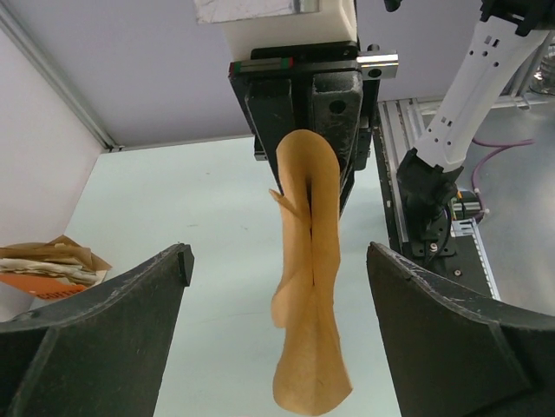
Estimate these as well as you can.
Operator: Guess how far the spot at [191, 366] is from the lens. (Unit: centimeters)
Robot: 54.7cm.
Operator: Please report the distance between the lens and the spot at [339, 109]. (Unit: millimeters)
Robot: 153mm.
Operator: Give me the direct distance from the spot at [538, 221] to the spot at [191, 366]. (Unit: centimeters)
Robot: 63.6cm.
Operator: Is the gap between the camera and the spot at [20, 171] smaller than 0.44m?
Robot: No.
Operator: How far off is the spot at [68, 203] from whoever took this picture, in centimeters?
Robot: 78.7cm.
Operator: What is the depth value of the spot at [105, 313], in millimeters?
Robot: 82mm.
